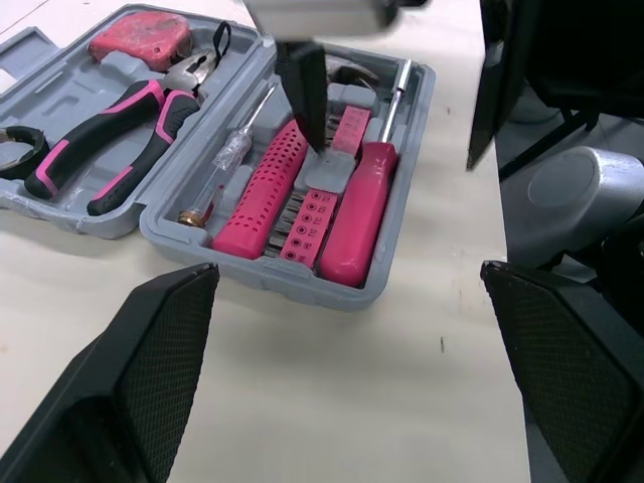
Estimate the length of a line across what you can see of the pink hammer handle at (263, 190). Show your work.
Real size ≈ 2.2 cm
Edge pixels: (249, 182), (284, 203)
Size in pixels = √((284 − 249)² + (203 − 182)²) = 41 px
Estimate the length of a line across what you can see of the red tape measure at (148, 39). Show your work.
Real size ≈ 6.2 cm
Edge pixels: (101, 32), (192, 46)
Size in pixels = √((192 − 101)² + (46 − 32)²) = 92 px
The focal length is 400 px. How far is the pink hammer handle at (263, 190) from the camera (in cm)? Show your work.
Depth = focal length × real size / size in pixels = 400 × 2.2 / 41 = 21.5 cm
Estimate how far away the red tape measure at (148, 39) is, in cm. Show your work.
Depth = focal length × real size / size in pixels = 400 × 6.2 / 92 = 27.0 cm
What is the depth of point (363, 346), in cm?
17.4
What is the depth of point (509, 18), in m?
0.133
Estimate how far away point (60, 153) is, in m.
0.201
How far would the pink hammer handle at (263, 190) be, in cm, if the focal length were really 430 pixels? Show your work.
Depth = focal length × real size / size in pixels = 430 × 2.2 / 41 = 23.1 cm
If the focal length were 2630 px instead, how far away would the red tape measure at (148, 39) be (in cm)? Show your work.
Depth = focal length × real size / size in pixels = 2630 × 6.2 / 92 = 177.2 cm
